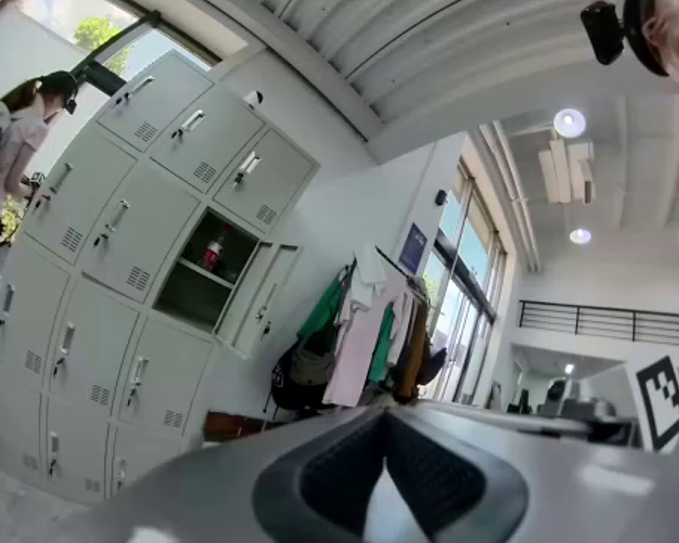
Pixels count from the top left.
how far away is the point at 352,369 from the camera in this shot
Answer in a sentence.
Measured from the camera, the point at 352,369 is 1.16 m away.
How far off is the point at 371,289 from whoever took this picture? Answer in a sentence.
Along the camera's viewing axis, the point at 371,289 is 1.38 m out.
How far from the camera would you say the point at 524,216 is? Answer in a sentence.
Relative to the camera, the point at 524,216 sits at a depth of 4.43 m.
